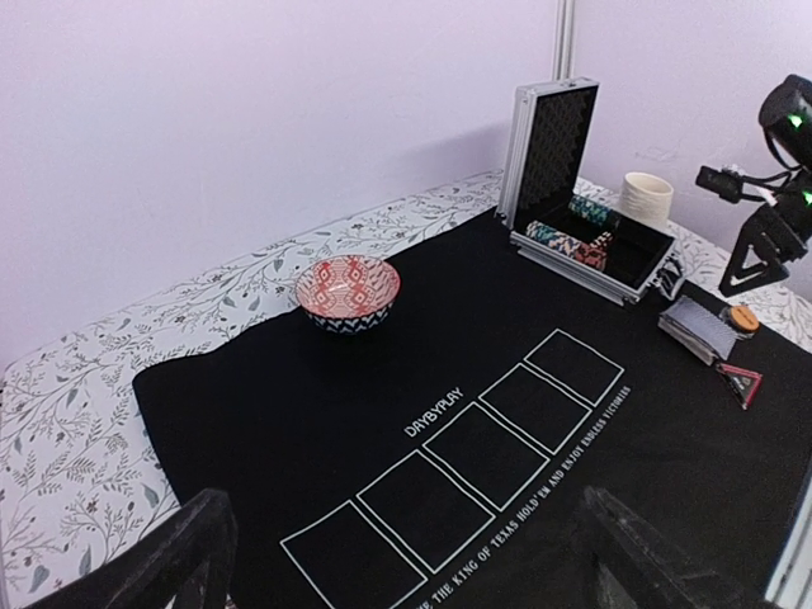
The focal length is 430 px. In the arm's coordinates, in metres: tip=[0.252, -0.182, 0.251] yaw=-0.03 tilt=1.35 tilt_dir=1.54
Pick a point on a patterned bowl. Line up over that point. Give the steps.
Patterned bowl: at (345, 292)
Where the gripper would land: below the picture
Error right in the picture ≈ -0.073 m
Error up in the picture ≈ 0.378 m
Picture right, in the arm's axes = (cos(yaw), sin(yaw)) = (cos(-0.03), sin(-0.03)) = (1.000, -0.030)
Picture up, in the arm's axes = (-sin(yaw), cos(yaw)) = (0.030, 1.000)
Move = error right × picture right + error up × picture up = -0.073 × (1.000, -0.030) + 0.378 × (0.030, 1.000) = (-0.062, 0.380) m
Target = tip + move = (0.252, -0.182) + (-0.062, 0.380) = (0.190, 0.198) m
Distance to move = √((-0.062)² + 0.380²) = 0.385 m
Already lined up (within 0.02 m)? 0.385 ≥ 0.02, so no
